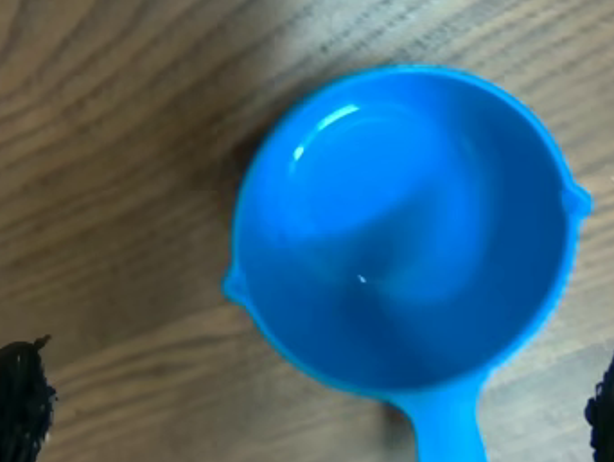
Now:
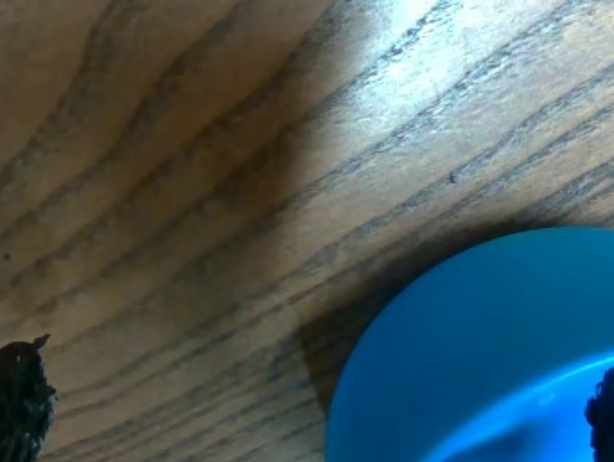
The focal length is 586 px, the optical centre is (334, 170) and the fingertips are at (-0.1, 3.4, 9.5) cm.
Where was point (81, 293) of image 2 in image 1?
[105, 120]
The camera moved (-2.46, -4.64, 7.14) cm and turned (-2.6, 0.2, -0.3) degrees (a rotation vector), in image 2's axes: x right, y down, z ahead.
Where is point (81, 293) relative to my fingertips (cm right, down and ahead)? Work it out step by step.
Match in image 1: (105, 120)
Lens distortion: small
With the camera's turn undone = (105, 120) rotated by (2.6, -0.2, 0.3) degrees = (102, 92)
Disparity in y = 92 - 293 = -201 px
Pixels from centre = 92 - 170 = -78 px
Depth = (focal length · move down - pixels from centre · move ahead) / disparity = (586 · (-4.64) - (-78) · 7.14) / (-201) = (-2719.04 - (-556.92)) / (-201) = -2162.12 / (-201) = 10.8 cm
Right of the camera = (x - centre x) · depth / focal length = (81 - 334) · 10.8 / 586 = -4.7 cm
Down from the camera = (y - centre y) · depth / focal length = (293 - 170) · 10.8 / 586 = 2.3 cm
From the fingertips = (right, down, depth) - fingertips = (-4.7, 2.3, 10.8) - (-0.1, 3.4, 9.5) = (-4.6, -1.1, 1.3) cm
Between the fingers? no
